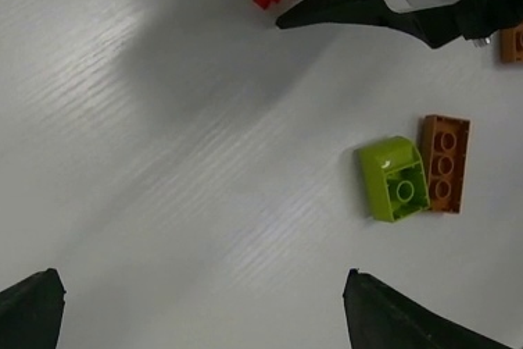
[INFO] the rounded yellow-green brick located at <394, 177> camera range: 34.3 centimeters.
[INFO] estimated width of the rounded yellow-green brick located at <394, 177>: 3.8 centimeters.
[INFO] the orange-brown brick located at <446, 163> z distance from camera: 36.6 centimeters.
